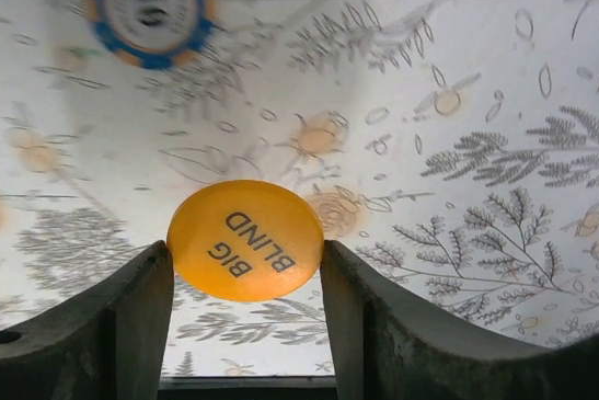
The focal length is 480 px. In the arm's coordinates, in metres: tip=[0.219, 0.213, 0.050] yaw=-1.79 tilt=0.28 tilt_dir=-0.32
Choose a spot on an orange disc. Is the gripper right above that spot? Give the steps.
Orange disc: pixel (243, 231)
Going straight down, the gripper lands at: (247, 252)
Offset right in the picture ≈ 0.000 m
Offset up in the picture ≈ 0.010 m
Picture right, in the arm's axes = (cos(yaw), sin(yaw)) = (cos(-1.79), sin(-1.79)) = (-0.217, -0.976)
Picture up, in the arm's axes = (-sin(yaw), cos(yaw)) = (0.976, -0.217)
Move = offset right × picture right + offset up × picture up = 0.000 × (-0.217, -0.976) + 0.010 × (0.976, -0.217) = (0.010, -0.002) m
Goal = tip + move = (0.219, 0.213) + (0.010, -0.002) = (0.229, 0.211) m
Distance to move = √(0.010² + (-0.002)²) = 0.010 m
Lined up (within 0.02 m)? 0.010 < 0.02, so yes
